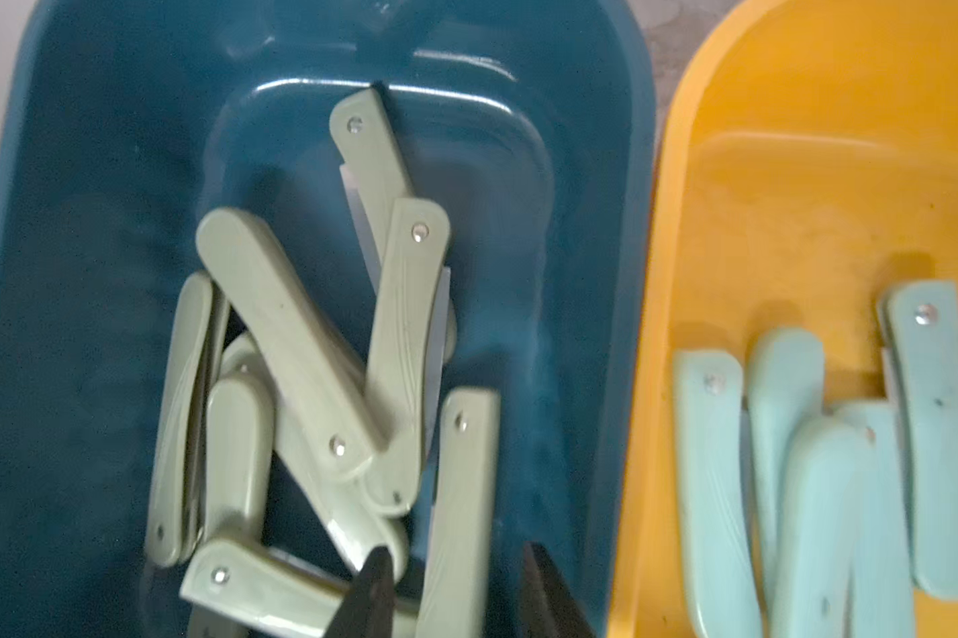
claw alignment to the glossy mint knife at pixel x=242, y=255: 7.3 centimetres to the left, 3.6 centimetres up
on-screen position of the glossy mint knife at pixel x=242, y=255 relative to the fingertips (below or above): above
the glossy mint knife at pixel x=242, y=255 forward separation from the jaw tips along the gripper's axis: 8.0 centimetres
